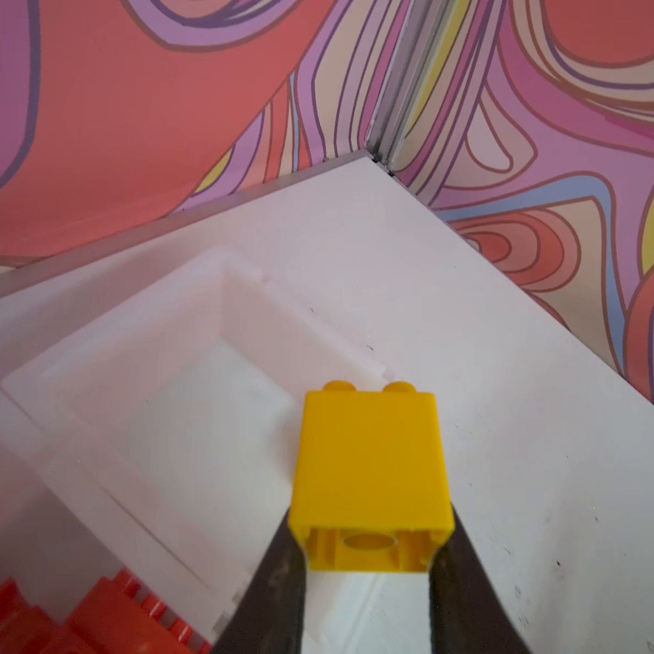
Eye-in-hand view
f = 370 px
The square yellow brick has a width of thirty-two millimetres.
